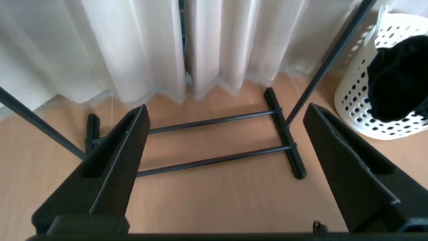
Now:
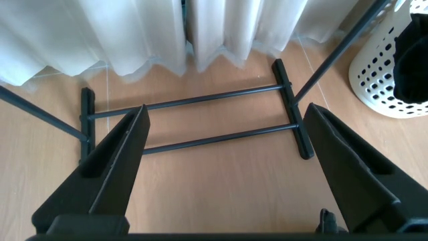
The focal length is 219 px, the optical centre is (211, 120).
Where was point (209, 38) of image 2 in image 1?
[206, 68]
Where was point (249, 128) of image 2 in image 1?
[245, 150]
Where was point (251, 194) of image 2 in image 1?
[248, 214]
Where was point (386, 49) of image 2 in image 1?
[362, 77]
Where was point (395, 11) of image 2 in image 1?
[365, 45]
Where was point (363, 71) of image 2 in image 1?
[345, 97]
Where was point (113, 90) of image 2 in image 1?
[117, 116]
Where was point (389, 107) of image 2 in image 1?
[372, 129]
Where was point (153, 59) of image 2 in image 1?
[155, 88]
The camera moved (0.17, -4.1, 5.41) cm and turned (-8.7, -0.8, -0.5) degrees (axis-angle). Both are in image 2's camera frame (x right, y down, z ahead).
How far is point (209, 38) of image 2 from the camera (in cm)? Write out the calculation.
Match in image 1: (206, 68)
Lens distortion: small
Corrected for the turn = (206, 68) rotated by (8.7, 0.8, 0.5) degrees = (210, 31)
Parallax in y = 31 − 38 = -7 px, too small to triangulate
Depth by eye ≈ 77.4 cm
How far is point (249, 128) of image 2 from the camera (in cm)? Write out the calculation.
Match in image 1: (245, 150)
Lens distortion: small
Corrected for the turn = (245, 150) rotated by (8.7, 0.8, 0.5) degrees = (248, 117)
Parallax in y = 117 − 128 = -11 px
Pixels from centre = 117 − 120 = -3 px
Depth = (focal length × move down − pixels from centre × move ahead) ÷ parallax = (219 × (-4.1) − (-3) × 5.41) ÷ (-11) = (-897.9 − (-16.23)) ÷ (-11) = -881.67 ÷ (-11) = 80.2 cm
